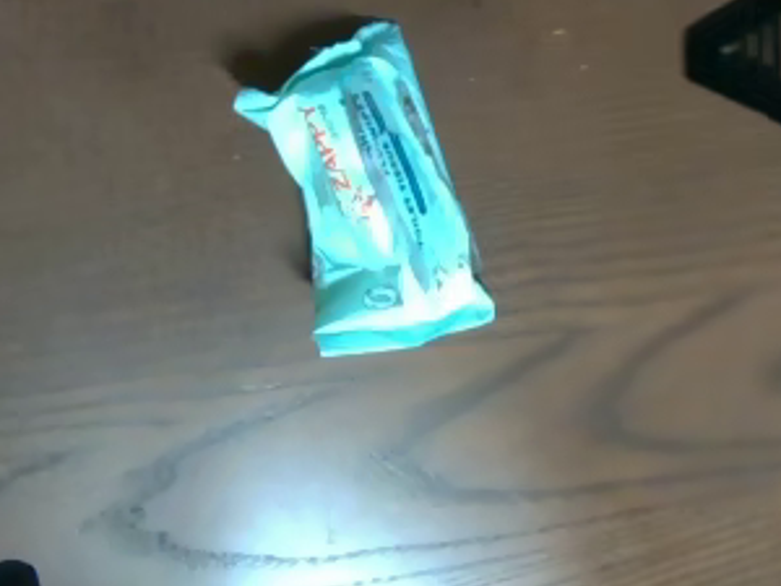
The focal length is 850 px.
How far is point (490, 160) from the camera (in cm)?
35.9
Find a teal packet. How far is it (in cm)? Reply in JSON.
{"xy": [344, 118], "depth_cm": 30.0}
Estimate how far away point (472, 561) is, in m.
0.378
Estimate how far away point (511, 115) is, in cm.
35.9
